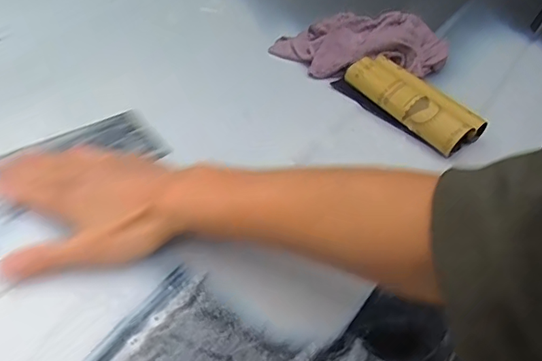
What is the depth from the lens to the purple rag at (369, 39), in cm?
59.2
